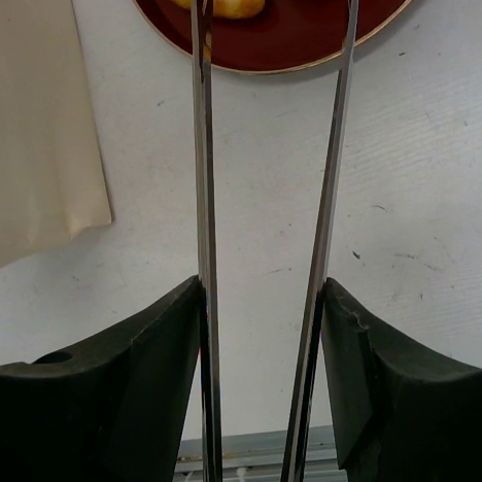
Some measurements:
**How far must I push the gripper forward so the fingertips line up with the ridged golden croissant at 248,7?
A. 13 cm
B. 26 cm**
B. 26 cm

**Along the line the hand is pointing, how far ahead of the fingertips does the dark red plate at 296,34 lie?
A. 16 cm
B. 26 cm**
B. 26 cm

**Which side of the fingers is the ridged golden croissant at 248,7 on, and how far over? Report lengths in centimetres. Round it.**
left by 2 cm

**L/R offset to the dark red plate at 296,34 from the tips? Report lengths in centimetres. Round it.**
right by 2 cm

